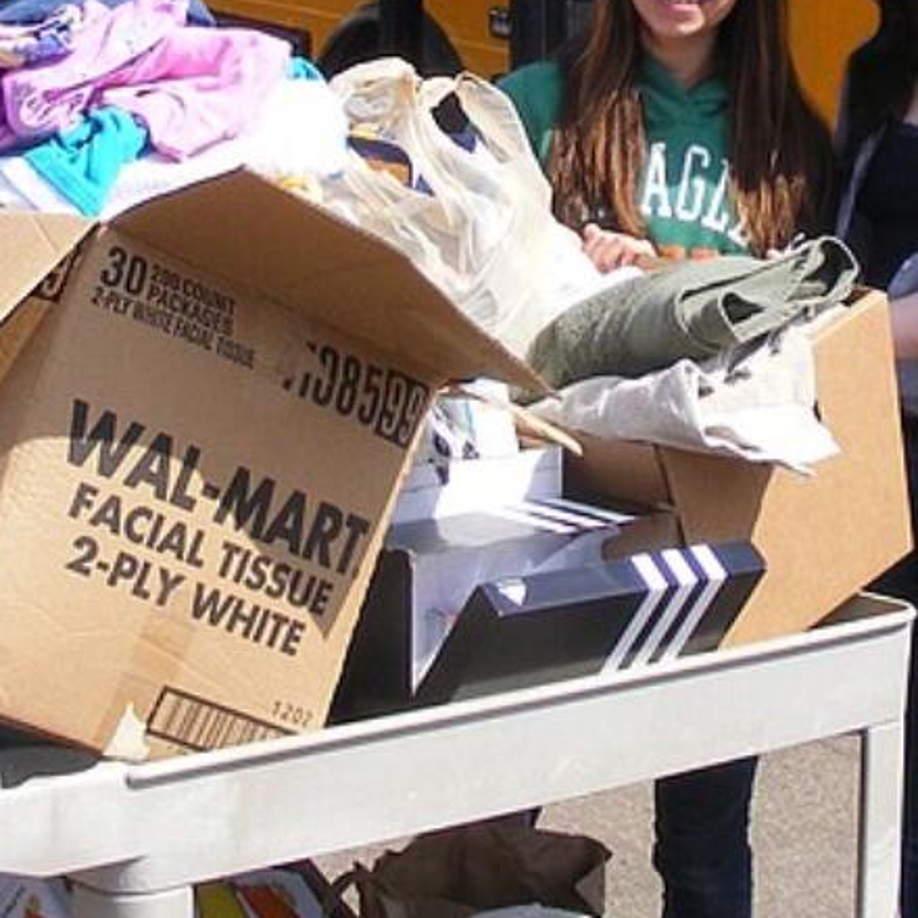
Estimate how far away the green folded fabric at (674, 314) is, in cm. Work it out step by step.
Edge pixels: (531, 345), (861, 289)
True size ≈ 34.2 cm
Size in the image = √((861 - 531)² + (345 - 289)²) = 335 px
Focal length ≈ 3270 px
Depth = focal length × true size / size in the image = 3270 × 34.2 / 335 = 333.8 cm
